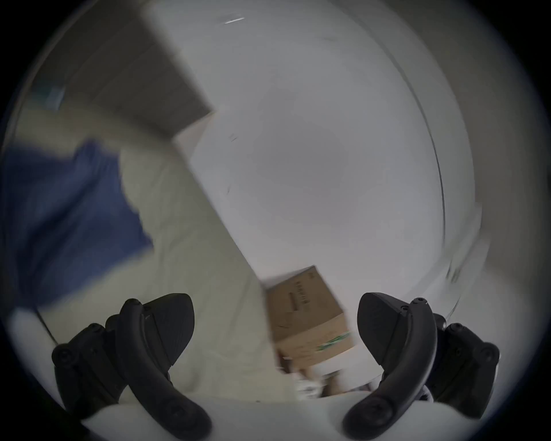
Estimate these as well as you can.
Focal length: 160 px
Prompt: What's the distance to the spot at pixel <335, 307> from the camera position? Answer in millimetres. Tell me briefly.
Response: It's roughly 903 millimetres from the lens.

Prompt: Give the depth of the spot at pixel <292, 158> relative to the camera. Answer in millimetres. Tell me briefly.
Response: Roughly 1168 millimetres.

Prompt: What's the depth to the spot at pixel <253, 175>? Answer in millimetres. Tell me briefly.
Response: That's 1157 millimetres.

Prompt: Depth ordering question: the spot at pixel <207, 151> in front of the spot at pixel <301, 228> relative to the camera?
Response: yes

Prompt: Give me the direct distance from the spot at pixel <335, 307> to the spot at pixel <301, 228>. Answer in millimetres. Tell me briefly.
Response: Close to 669 millimetres.

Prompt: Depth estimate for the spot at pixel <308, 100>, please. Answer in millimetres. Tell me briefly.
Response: Approximately 1059 millimetres.

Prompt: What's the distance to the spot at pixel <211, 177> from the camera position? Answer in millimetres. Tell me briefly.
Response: Roughly 1112 millimetres.

